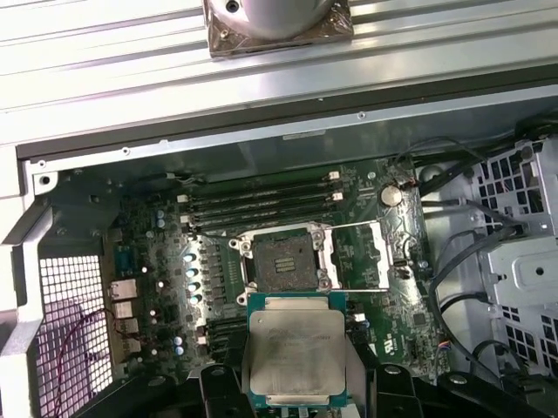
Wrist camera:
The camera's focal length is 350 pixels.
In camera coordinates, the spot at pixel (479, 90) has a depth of 19.8 centimeters.
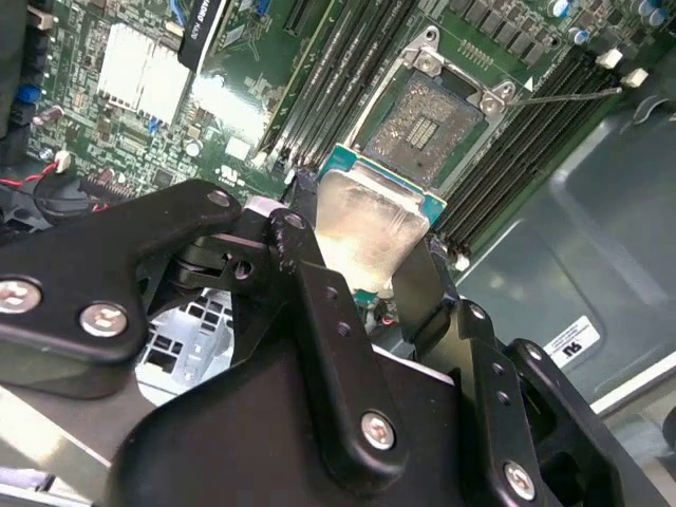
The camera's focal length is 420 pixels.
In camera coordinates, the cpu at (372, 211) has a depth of 14.3 centimeters.
